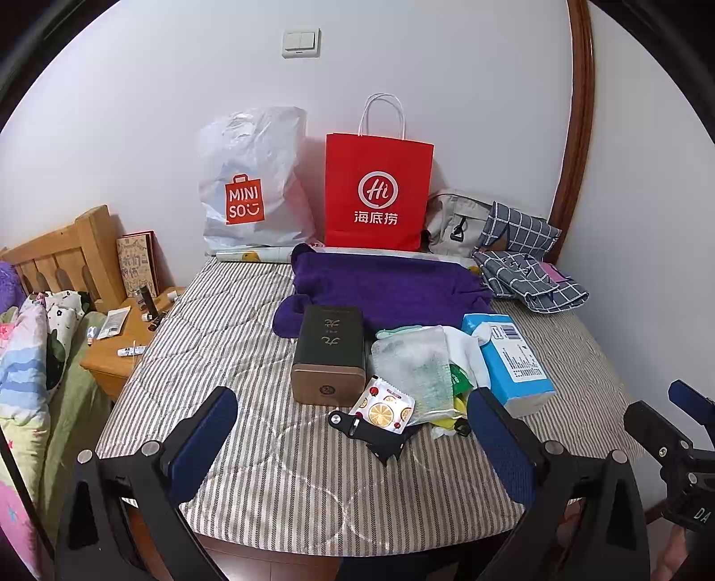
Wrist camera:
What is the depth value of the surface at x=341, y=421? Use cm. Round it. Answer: 30 cm
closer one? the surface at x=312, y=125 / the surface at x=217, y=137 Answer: the surface at x=217, y=137
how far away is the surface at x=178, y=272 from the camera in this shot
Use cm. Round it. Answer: 76 cm
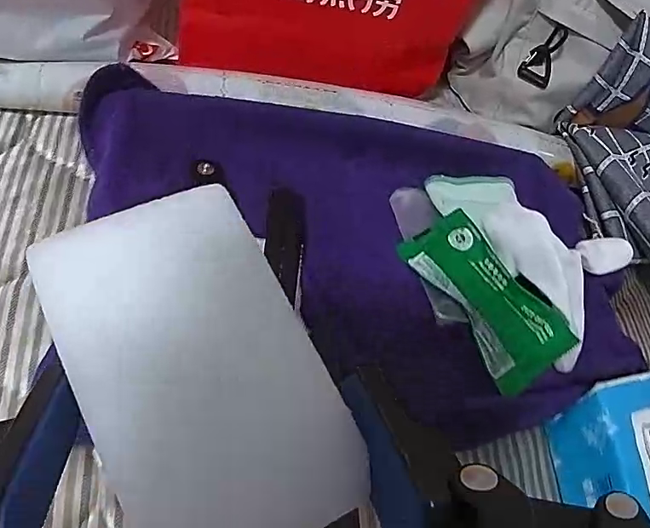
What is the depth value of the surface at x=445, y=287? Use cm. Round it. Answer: 31 cm
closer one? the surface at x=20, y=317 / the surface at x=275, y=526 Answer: the surface at x=275, y=526
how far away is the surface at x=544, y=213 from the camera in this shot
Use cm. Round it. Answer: 39 cm
